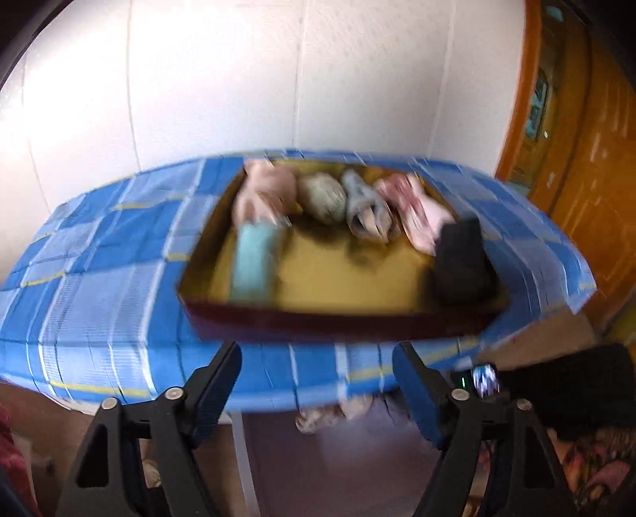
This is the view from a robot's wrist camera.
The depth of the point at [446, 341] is 21.8 centimeters.
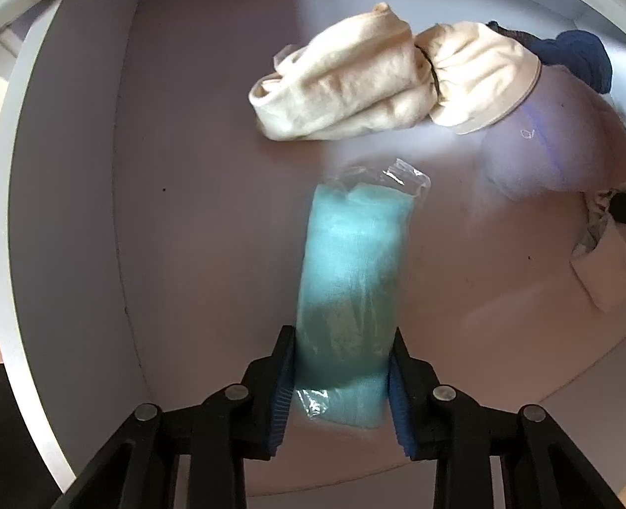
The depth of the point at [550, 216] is 15.4 centimeters.
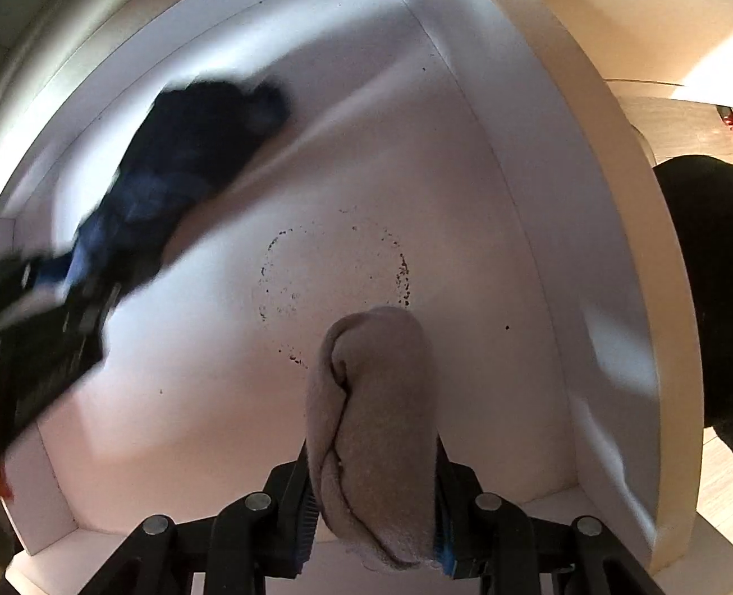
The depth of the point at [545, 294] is 13.6 centimeters.
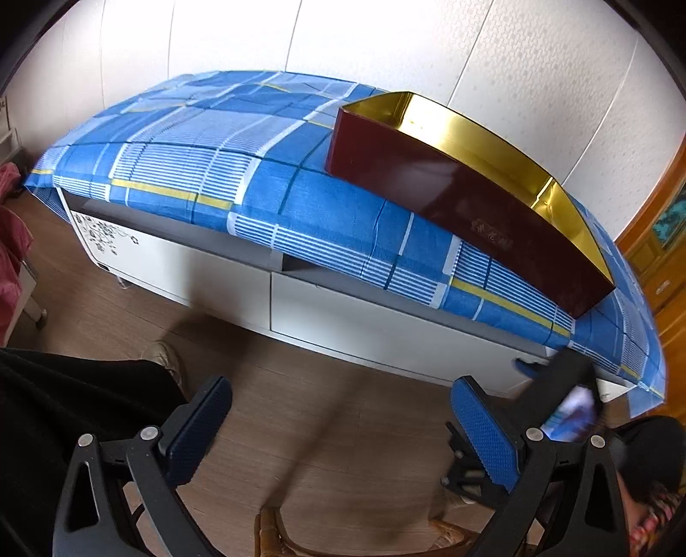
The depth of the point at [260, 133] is 21.4 centimeters.
